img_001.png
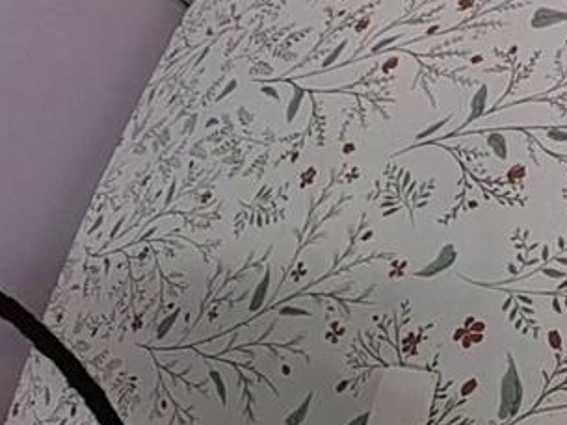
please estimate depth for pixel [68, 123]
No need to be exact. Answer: Roughly 80 cm.
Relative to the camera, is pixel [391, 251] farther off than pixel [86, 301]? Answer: nope
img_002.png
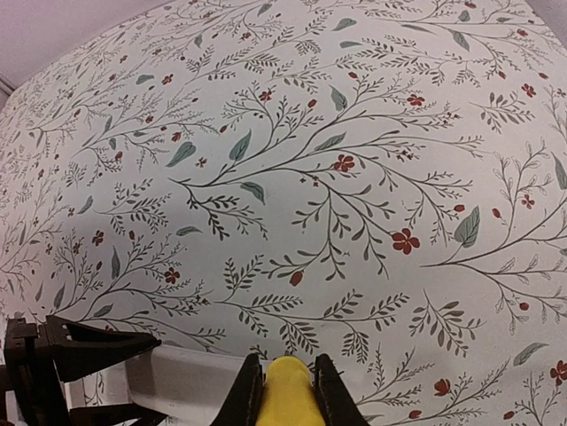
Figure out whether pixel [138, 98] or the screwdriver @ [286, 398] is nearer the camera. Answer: Should be the screwdriver @ [286, 398].
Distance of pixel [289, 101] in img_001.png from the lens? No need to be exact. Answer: Depth: 54 cm.
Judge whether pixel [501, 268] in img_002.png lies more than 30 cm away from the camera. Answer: nope
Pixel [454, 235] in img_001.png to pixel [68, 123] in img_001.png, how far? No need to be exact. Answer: It's about 60 cm.
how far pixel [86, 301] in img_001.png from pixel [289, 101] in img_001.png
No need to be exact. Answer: About 30 cm.
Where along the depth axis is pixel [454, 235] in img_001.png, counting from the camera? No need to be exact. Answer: Roughly 35 cm from the viewpoint.
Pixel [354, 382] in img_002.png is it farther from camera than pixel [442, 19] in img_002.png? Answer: nope
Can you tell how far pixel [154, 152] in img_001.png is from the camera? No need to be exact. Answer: I'd say 69 cm.
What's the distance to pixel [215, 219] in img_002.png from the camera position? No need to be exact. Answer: 24 cm from the camera.
